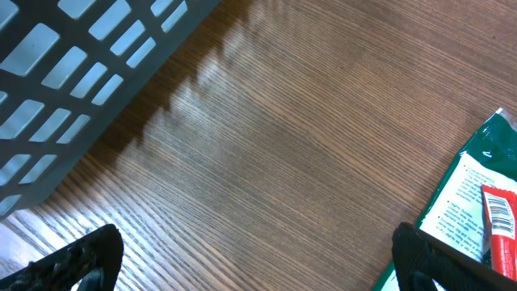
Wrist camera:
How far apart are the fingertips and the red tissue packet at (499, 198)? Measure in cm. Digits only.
21.5
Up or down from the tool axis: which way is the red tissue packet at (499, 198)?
down
